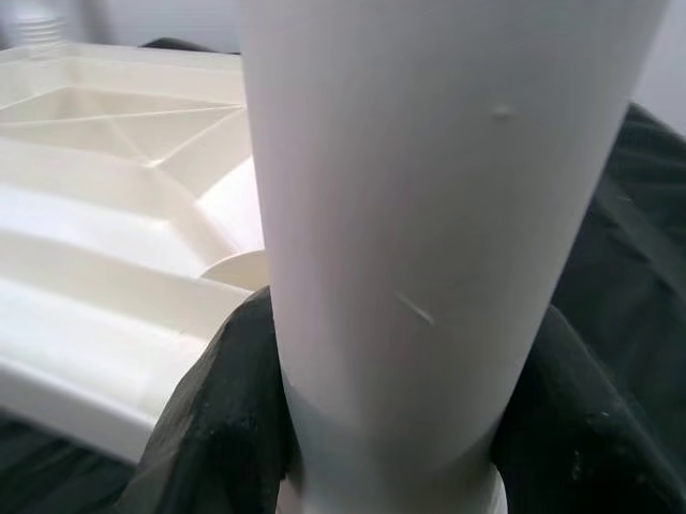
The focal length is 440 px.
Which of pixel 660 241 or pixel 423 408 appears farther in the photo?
pixel 660 241

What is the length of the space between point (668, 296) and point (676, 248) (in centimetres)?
5.9

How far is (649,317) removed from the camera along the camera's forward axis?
21.8cm

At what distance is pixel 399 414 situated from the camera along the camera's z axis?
2.19 inches

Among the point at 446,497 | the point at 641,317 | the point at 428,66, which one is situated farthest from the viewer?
the point at 641,317

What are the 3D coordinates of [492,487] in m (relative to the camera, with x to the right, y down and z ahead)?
(0.024, 0.038, 0.070)

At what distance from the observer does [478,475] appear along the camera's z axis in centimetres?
6.6

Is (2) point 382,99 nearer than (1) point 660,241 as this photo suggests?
Yes

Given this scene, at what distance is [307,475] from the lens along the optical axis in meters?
0.068

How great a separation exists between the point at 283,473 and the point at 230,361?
0.069 feet

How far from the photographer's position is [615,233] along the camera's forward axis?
11.22 inches

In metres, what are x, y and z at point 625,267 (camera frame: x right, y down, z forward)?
(0.167, 0.009, 0.254)

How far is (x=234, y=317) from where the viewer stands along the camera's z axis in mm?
70

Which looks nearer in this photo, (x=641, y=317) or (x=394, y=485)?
(x=394, y=485)

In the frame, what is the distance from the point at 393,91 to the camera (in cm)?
4.6

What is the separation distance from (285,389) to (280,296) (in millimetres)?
16

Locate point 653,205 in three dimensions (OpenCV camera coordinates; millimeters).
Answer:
(232, -35, 321)

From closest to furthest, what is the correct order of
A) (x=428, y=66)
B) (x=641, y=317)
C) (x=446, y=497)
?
(x=428, y=66), (x=446, y=497), (x=641, y=317)

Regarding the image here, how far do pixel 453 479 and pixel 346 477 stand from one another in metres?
0.016

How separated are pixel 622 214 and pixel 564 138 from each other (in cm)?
31.3

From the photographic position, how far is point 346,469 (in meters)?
0.063

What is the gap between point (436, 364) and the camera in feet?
0.171
